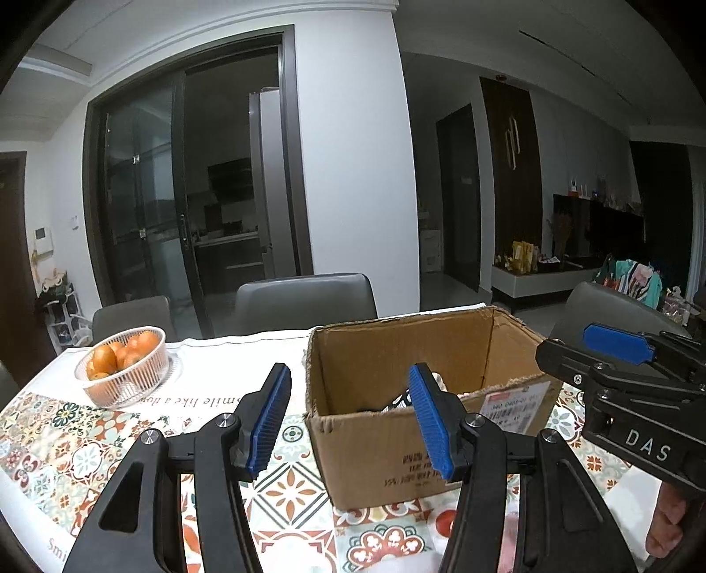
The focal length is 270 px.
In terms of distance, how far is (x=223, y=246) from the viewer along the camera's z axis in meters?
3.140

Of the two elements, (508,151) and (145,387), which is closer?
(145,387)

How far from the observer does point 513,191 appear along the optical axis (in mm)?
2110

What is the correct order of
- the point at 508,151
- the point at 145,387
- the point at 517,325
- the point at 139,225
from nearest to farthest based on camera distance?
the point at 517,325 → the point at 145,387 → the point at 139,225 → the point at 508,151

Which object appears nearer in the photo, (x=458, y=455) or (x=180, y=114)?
(x=458, y=455)

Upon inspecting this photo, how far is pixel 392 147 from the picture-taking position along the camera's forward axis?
1260 millimetres

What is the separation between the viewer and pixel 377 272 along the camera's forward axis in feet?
4.858

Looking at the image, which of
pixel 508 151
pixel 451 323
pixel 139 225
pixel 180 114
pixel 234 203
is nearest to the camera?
pixel 451 323

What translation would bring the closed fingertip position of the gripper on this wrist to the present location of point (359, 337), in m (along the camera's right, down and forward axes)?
(0.011, 0.008, 0.176)

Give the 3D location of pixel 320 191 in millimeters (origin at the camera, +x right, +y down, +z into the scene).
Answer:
(-148, -550, 1303)

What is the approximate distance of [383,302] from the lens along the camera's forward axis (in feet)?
5.069

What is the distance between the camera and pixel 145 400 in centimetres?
38.8

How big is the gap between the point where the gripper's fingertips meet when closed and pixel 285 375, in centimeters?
3.3

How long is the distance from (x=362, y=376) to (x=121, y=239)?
1.903 metres

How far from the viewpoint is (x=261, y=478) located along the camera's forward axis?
26.2 cm

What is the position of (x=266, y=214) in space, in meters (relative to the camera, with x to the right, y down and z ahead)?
(-0.497, -0.512, 1.519)

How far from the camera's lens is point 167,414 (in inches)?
14.19

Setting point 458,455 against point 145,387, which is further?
point 145,387

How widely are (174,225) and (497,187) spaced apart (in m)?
2.615

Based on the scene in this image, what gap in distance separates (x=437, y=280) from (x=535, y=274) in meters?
1.377

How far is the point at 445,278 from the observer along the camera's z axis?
11.000 feet

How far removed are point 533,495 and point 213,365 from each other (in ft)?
1.904

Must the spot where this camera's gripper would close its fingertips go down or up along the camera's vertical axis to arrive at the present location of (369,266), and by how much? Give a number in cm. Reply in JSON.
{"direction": "up", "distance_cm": 21.6}

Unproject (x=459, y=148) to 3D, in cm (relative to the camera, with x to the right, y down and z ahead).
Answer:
(126.2, -174.1, 258.2)

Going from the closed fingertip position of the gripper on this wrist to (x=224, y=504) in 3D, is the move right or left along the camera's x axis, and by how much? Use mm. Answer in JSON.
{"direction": "left", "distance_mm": 31}

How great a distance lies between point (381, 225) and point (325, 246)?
1.036ft

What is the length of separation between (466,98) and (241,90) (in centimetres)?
230.5
